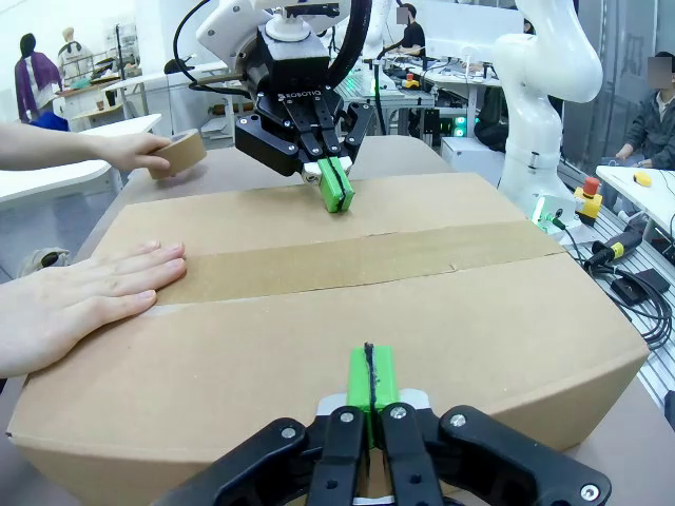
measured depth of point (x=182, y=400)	155 mm
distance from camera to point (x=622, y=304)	534 mm
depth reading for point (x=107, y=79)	2982 mm
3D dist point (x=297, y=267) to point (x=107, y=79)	3938 mm
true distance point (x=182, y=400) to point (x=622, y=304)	688 mm
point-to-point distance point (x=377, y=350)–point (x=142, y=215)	255 mm
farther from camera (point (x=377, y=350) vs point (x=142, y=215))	point (x=142, y=215)
